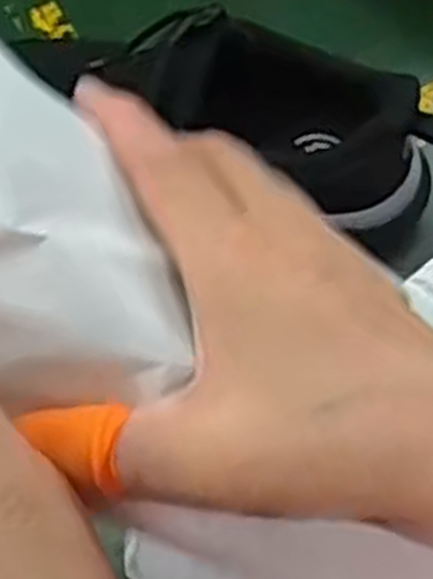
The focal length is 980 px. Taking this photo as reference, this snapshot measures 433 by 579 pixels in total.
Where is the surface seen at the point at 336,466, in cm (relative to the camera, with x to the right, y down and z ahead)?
(2.9, 4.3, 23.5)

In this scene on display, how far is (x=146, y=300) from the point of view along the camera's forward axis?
259 mm

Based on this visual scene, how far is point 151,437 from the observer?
245 millimetres

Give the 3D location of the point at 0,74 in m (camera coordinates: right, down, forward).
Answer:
(-0.057, -0.057, 0.277)

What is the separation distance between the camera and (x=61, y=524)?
0.794 feet

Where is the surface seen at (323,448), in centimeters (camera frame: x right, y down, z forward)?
(2.6, 3.8, 23.4)

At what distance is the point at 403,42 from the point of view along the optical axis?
79.1 cm

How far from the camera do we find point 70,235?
0.829ft

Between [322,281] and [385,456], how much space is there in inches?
1.86

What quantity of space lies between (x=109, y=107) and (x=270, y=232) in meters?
0.065

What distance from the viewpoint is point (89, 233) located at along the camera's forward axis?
0.258 metres

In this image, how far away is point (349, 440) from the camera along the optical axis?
0.233m

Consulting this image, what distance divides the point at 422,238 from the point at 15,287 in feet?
1.582

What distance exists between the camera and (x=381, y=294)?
0.253 metres

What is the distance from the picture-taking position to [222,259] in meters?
0.252
